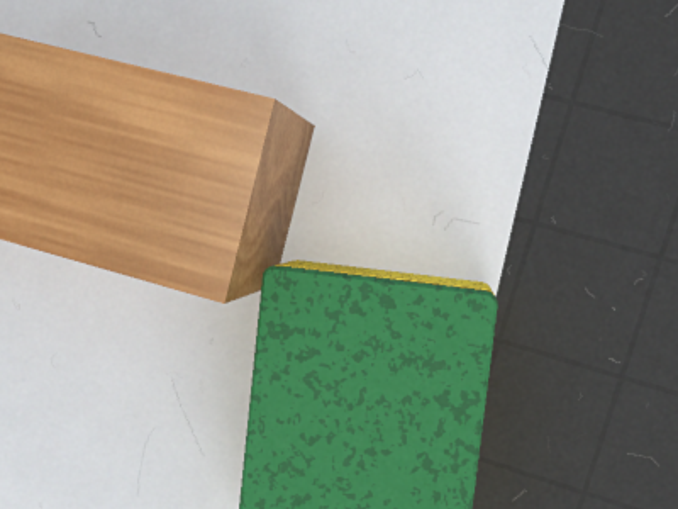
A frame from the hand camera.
From the lens, the sponge at [363, 448] is about 23 cm away.
The photo places the block at [44, 146] at a depth of 22 cm.
The distance from the camera to point [417, 236] is 27 cm.
Measured from the camera, point [448, 365] is 23 cm away.
Along the camera's viewing axis, point [507, 406] is 27 cm out.
